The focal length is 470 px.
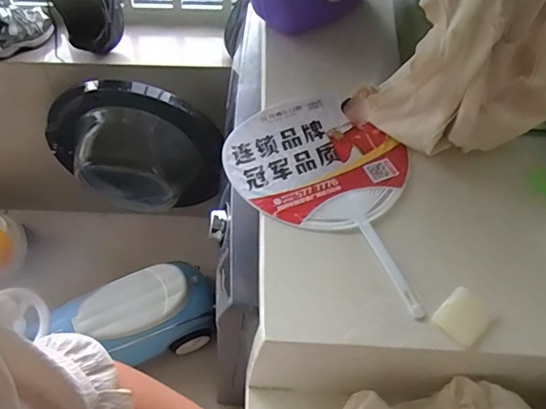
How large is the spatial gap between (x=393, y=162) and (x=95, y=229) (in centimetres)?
127.0

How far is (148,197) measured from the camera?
1148 millimetres

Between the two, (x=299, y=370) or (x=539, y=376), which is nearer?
(x=539, y=376)

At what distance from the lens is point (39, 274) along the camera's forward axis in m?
1.607

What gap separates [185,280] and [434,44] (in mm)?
774

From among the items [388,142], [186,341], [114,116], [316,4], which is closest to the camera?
[388,142]

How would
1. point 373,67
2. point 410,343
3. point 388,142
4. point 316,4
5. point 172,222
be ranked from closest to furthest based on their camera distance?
point 410,343 → point 388,142 → point 316,4 → point 373,67 → point 172,222

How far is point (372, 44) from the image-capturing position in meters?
0.800

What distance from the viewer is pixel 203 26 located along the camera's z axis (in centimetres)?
104.8

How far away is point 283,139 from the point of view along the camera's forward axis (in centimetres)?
59.4

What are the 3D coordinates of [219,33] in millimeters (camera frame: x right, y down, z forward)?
(-120, -370, 1057)

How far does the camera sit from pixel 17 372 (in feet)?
0.845

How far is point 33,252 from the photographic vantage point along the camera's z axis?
1558 mm

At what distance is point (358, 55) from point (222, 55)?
36.9cm

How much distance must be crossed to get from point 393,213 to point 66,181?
116.1cm

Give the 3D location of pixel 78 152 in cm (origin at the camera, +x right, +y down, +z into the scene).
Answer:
(-44.2, -12.0, 103.6)

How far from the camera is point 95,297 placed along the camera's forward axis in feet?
3.542

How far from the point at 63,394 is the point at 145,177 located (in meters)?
0.819

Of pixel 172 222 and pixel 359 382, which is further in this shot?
pixel 172 222

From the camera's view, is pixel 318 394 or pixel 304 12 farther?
pixel 304 12

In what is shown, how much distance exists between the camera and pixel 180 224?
1.718 metres

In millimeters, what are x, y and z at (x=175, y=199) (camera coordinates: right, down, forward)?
(-237, -12, 1122)

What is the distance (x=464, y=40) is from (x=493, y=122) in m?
0.112
